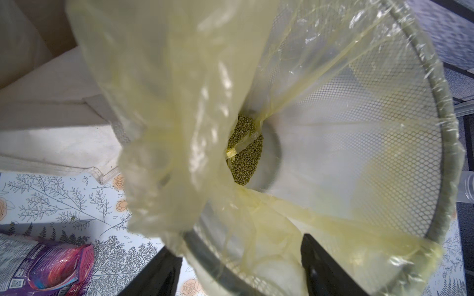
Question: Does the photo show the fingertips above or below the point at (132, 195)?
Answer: Below

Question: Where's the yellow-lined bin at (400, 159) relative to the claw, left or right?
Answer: Right

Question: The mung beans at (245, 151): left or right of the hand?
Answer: Right

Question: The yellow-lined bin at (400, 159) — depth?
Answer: Roughly 163 mm

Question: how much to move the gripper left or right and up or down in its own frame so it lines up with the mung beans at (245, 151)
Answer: 12 mm right, then 75 mm down

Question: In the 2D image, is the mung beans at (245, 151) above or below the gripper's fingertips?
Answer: Above

